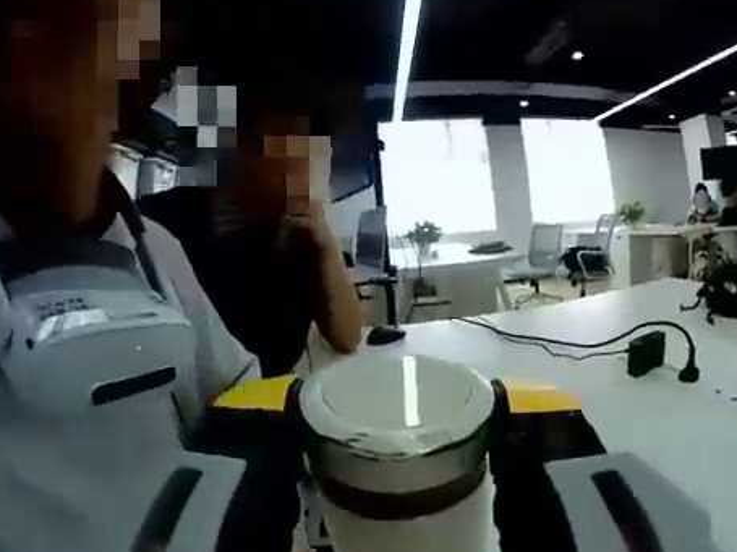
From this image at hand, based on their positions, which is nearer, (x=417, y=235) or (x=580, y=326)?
(x=580, y=326)

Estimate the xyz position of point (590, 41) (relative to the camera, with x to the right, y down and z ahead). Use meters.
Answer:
(2.477, -2.553, 2.527)

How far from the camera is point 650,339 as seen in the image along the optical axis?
1.330ft

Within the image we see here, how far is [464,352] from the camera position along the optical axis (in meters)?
0.697

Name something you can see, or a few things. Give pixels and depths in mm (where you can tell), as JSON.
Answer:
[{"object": "black cable", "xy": [587, 343]}, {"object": "cup lid", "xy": [399, 441], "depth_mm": 79}]

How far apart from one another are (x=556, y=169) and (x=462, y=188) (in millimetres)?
1620

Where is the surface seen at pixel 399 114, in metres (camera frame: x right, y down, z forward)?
(0.423, -2.305, 4.476)

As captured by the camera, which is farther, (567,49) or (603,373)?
(567,49)

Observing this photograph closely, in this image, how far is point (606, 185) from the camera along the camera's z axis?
444.1 centimetres

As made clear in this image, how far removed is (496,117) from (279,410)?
18.492 feet

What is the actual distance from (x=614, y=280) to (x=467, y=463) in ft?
13.196

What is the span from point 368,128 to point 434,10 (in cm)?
234.6

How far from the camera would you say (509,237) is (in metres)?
4.763

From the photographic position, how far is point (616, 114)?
159.87 inches

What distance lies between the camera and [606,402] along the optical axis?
0.379m

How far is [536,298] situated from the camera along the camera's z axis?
10.384ft

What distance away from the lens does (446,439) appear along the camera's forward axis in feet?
0.259

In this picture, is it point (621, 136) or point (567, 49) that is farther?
point (621, 136)
